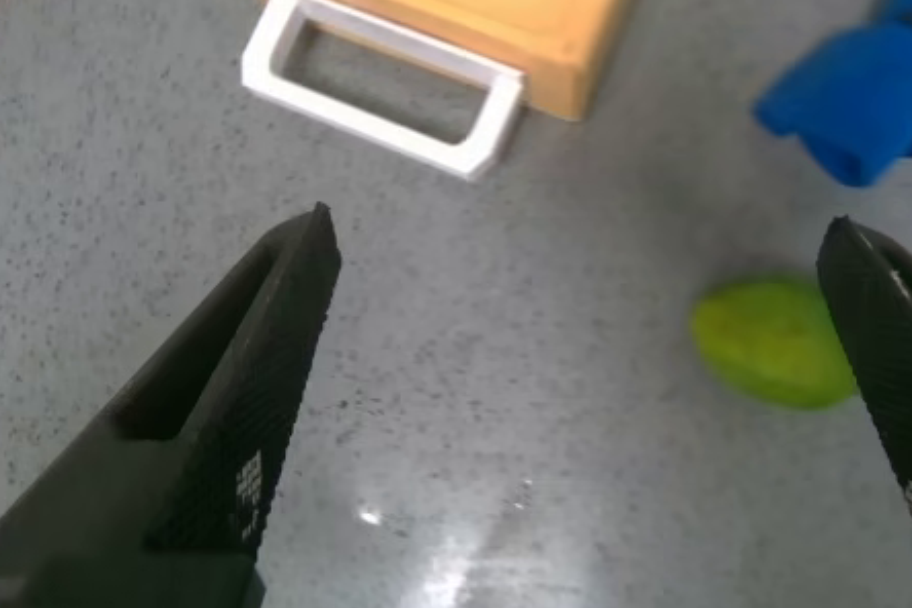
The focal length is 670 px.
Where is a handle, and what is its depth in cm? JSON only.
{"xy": [465, 157], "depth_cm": 33.8}
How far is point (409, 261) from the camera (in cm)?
37.5
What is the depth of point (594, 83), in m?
0.371
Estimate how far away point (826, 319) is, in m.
0.302
